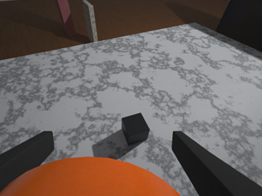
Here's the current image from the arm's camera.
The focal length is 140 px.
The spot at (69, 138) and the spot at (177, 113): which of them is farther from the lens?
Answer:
The spot at (177, 113).
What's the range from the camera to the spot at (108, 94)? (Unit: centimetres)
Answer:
20.8 cm.
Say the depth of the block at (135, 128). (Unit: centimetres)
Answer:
14.4 cm.
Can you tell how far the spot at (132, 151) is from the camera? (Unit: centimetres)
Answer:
15.1 cm.
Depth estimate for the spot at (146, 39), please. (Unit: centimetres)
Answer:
34.3 cm.
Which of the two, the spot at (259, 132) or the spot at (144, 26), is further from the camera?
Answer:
The spot at (144, 26).
